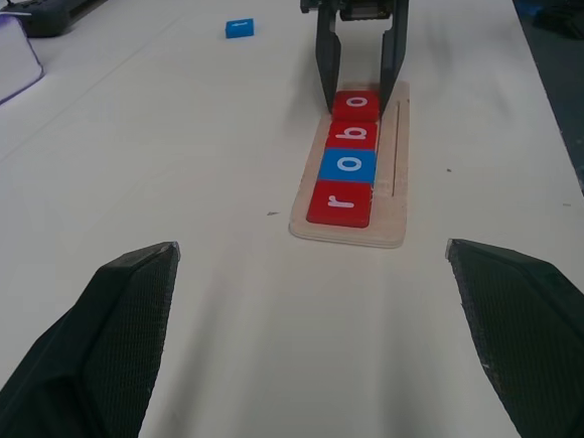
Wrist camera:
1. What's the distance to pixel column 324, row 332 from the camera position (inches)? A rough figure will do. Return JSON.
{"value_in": 8}
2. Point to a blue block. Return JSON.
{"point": [240, 27]}
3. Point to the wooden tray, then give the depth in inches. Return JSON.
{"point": [399, 165], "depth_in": 11}
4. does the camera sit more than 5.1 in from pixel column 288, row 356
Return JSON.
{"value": true}
